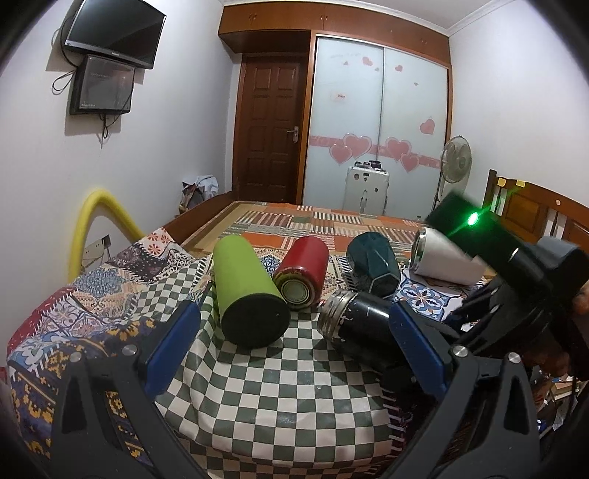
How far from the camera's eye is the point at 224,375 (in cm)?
16.2

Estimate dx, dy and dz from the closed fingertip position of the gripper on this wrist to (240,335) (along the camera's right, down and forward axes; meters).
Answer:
(-0.049, 0.053, 0.056)

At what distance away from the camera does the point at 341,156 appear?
2074 mm

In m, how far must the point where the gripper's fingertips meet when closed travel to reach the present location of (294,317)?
0.129

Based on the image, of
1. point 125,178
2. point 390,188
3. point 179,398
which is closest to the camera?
point 179,398

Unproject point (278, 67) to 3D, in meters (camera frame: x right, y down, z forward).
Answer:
(-0.201, -2.116, 2.240)

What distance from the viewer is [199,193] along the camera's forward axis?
178.5 centimetres

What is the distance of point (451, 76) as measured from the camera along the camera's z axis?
4.985 ft

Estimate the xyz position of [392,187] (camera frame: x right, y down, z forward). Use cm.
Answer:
(99.2, -51.2, 211.2)

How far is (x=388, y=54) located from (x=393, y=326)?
257.5cm

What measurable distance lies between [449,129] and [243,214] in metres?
2.239

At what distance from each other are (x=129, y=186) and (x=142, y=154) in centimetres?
23.5

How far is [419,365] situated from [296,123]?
2819mm

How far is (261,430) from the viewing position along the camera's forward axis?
116 millimetres

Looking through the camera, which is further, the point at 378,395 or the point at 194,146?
the point at 194,146

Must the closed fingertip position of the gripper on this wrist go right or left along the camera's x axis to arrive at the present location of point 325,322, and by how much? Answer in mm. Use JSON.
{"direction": "right", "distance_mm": 27}

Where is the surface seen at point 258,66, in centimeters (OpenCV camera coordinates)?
(-46.6, -217.0, 225.0)

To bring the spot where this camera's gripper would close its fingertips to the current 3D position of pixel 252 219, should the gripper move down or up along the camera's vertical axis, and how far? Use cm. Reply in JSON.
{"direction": "up", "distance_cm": 12.5}

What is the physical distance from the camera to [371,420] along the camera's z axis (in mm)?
124

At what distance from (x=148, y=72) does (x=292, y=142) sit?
6.241 ft

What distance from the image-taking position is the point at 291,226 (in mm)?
1079

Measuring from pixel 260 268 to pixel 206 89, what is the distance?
233.5cm

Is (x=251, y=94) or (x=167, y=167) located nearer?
(x=167, y=167)

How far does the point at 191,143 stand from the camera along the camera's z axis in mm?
1793

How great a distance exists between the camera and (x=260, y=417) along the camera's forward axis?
0.412 feet

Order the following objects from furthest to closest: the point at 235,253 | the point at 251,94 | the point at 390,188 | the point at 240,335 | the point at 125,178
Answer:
the point at 251,94, the point at 390,188, the point at 125,178, the point at 235,253, the point at 240,335

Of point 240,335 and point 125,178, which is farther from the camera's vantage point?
point 125,178
